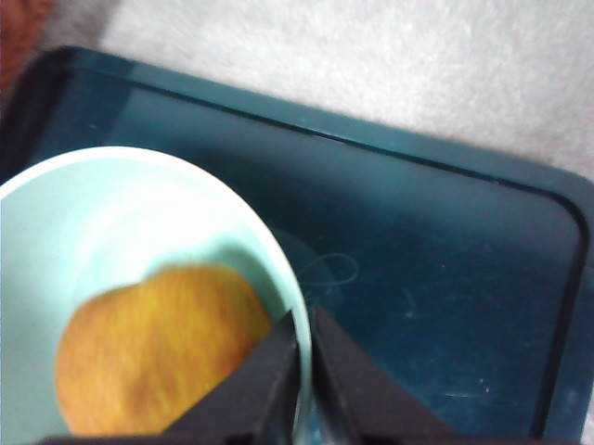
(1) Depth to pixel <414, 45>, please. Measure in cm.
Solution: approx. 18.2 centimetres
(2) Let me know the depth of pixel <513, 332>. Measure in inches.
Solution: approx. 6.0 inches
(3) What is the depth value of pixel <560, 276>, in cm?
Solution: approx. 15.5 centimetres
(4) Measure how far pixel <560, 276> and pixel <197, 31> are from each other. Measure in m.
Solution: approx. 0.187 metres
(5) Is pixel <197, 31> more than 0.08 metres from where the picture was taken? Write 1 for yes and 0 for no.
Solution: 1
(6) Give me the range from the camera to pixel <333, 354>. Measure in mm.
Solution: approx. 92 millimetres
